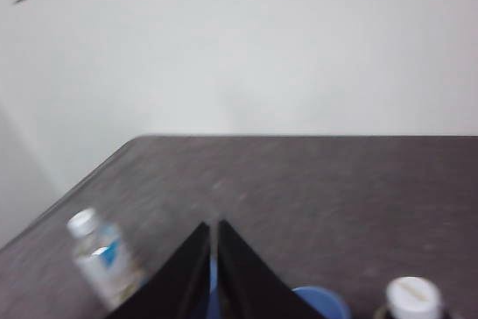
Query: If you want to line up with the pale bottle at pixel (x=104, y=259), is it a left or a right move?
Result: left
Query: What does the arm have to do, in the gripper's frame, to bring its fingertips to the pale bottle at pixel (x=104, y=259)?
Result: left: 5.1 inches, then down: 9.2 inches, then forward: 11.3 inches
